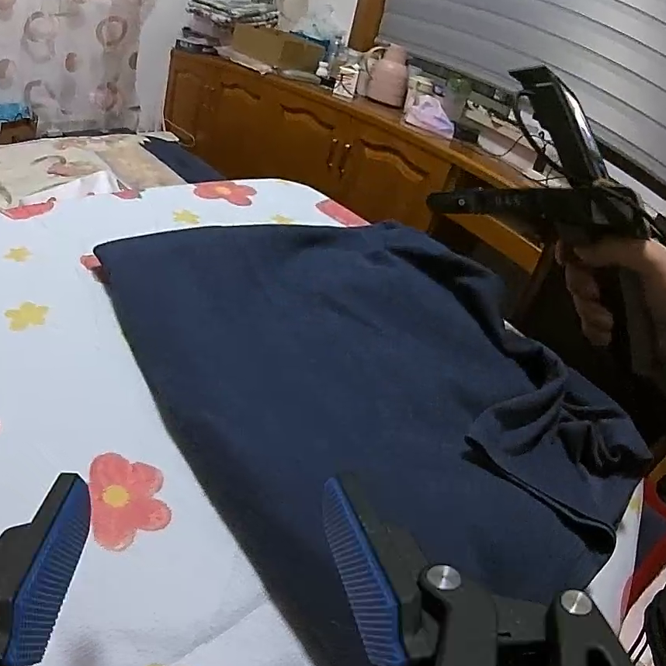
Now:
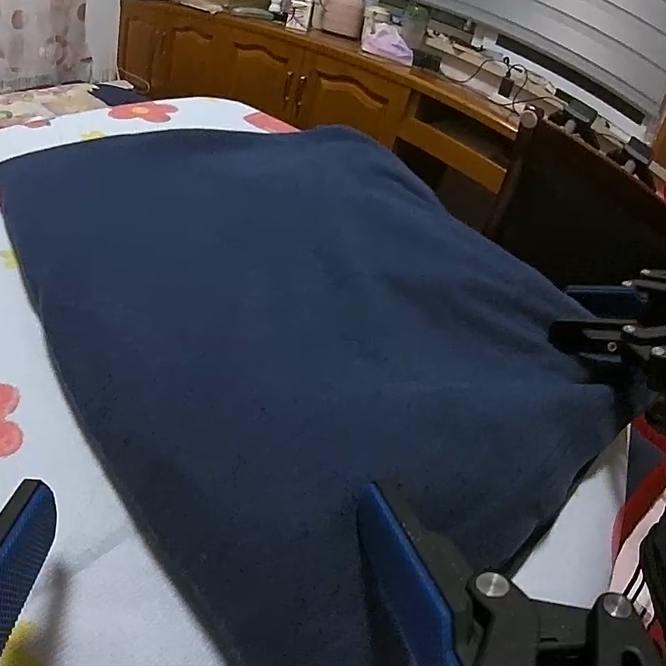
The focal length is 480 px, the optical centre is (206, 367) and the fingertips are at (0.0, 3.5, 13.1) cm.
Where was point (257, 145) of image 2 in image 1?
[333, 240]
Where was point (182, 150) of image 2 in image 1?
[271, 243]
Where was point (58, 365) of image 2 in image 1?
[180, 444]
